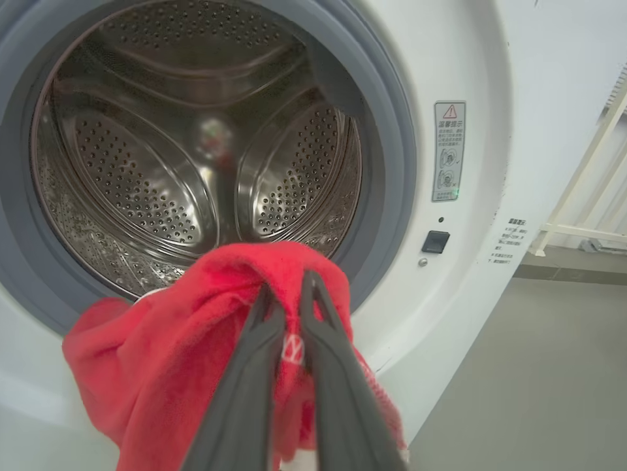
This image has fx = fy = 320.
The spot at (242, 63) is at a depth of 47.5 centimeters.
Between the spot at (74, 150) and the spot at (580, 314), the more distant from the lens is the spot at (580, 314).
The distance from the camera to the spot at (266, 228) is 60.9 centimeters.
From the camera's viewpoint, the closer of the spot at (134, 48) and the spot at (563, 161) is the spot at (563, 161).
The spot at (466, 418) lies at roughly 70.9 centimeters from the camera.
